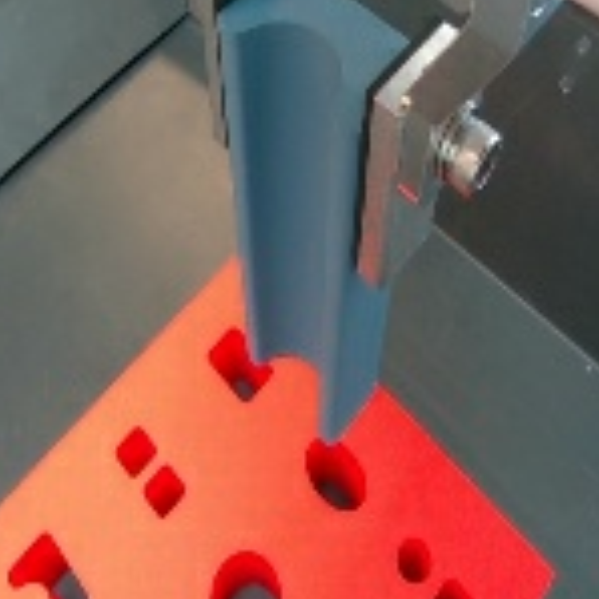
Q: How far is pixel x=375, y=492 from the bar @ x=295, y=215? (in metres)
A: 0.21 m
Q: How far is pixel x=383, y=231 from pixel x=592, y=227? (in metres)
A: 0.29 m
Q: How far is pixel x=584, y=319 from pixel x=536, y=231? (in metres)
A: 0.06 m
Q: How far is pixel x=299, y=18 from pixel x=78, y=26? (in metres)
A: 0.45 m
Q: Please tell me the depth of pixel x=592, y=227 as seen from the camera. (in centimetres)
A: 37 cm
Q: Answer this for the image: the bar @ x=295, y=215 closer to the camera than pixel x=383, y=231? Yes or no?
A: No
